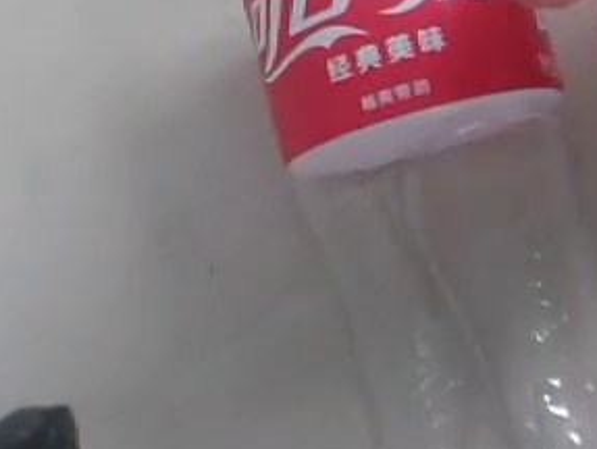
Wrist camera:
Q1. Can the camera see the red-label bottle right now? Return a boolean.
A1. True

Q2. Are the camera and pixel (225,356) separated by more than 17 cm? Return a boolean.
A2. True

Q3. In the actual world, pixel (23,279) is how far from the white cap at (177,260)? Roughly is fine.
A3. I can't see the white cap here.

Q4. From the camera, how far is pixel (502,319)? Roughly is fine.
A4. Roughly 24 cm.

